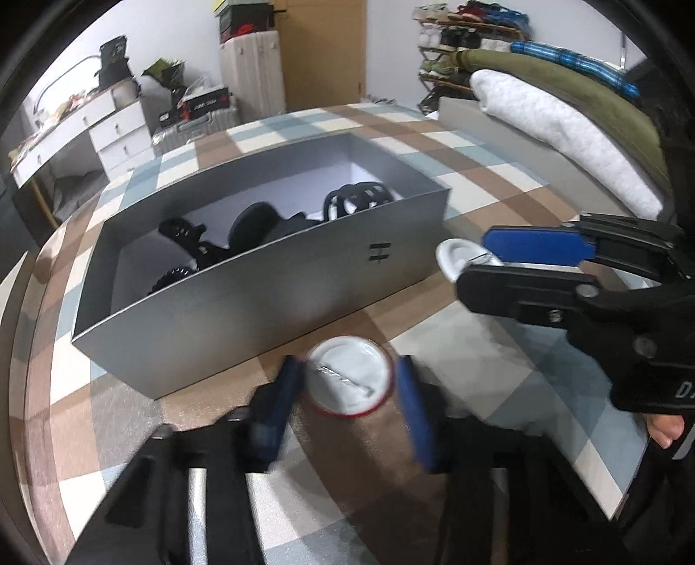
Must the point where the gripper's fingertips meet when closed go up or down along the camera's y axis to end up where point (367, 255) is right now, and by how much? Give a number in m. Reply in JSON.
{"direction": "up", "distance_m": 0.053}

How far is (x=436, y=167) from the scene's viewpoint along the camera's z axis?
26.6 cm

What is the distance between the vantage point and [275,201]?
0.174 m

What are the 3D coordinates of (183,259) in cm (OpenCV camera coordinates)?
(-11.6, -2.7, 16.3)

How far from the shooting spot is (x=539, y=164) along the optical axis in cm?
27.8

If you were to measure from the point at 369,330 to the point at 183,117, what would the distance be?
146.2 cm

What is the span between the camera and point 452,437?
6.8 centimetres

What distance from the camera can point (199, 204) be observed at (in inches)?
5.73

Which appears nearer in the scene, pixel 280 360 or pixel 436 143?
pixel 280 360

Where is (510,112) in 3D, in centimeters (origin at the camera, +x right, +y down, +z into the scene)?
(22.8, -25.9, 25.6)

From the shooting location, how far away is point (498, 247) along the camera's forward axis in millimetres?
118

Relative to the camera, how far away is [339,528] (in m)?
0.081

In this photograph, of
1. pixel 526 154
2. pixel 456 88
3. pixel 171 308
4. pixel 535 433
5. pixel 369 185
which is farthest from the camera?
pixel 456 88

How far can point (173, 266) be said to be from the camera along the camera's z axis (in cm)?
16.0

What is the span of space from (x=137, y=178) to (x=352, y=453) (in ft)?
1.548

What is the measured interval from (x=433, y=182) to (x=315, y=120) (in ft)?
1.235

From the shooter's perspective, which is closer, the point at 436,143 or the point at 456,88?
the point at 436,143

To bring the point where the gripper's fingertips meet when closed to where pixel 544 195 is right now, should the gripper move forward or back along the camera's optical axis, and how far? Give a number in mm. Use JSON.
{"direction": "forward", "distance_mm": 119}

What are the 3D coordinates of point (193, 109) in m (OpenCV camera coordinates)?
(-0.737, -0.900, 0.884)

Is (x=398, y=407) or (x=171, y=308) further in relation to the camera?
(x=398, y=407)

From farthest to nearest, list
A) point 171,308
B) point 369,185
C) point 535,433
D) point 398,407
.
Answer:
point 369,185, point 398,407, point 171,308, point 535,433

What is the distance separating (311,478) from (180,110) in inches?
59.77

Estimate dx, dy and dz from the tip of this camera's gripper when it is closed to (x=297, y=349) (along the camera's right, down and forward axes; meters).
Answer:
(-0.025, -0.008, 0.003)

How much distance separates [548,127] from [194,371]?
436 mm

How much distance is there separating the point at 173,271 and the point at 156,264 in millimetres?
25

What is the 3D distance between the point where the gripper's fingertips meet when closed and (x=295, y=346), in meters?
0.029

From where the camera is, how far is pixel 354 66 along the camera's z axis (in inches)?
64.41
